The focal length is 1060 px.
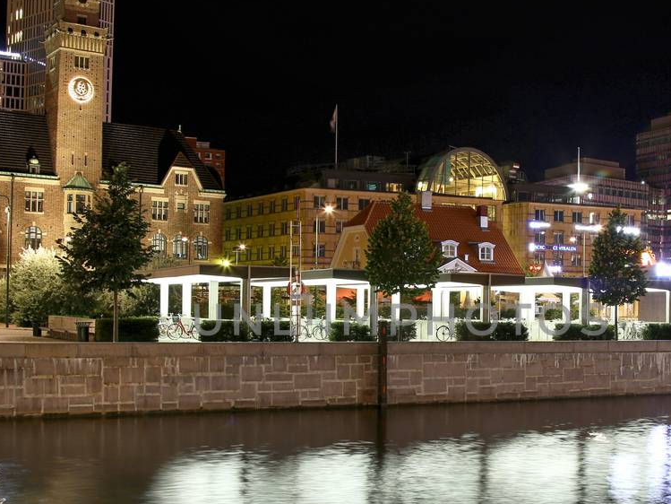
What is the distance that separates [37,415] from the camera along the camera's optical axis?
36788 mm

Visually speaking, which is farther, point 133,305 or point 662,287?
point 662,287

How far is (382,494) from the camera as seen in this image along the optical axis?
24.9 meters

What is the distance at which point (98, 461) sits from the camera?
96.1 feet

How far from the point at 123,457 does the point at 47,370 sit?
8258mm

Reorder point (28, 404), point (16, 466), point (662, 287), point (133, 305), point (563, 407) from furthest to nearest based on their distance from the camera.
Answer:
point (662, 287) → point (133, 305) → point (563, 407) → point (28, 404) → point (16, 466)

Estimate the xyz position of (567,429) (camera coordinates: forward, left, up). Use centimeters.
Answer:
(3770, -838, -640)

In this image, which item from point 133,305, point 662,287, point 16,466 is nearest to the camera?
point 16,466

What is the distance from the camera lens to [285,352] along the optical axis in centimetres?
4105

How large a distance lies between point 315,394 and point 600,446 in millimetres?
12507

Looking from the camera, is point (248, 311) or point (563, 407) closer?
point (563, 407)

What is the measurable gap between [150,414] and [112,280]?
8152 mm

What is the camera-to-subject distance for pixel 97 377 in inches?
1487

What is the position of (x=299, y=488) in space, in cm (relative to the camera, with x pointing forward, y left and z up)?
(2564, 87, -575)

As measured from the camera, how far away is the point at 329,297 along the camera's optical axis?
2285 inches

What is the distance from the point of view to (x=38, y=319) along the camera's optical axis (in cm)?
6387

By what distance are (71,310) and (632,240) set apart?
32.6 m

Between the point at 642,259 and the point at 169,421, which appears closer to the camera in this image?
the point at 169,421

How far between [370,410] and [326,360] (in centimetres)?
282

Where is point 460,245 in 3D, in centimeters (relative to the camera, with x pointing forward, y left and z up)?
(7839, -923, 47)

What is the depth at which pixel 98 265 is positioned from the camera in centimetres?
4504

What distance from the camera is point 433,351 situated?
144 feet

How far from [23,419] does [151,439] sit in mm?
5706
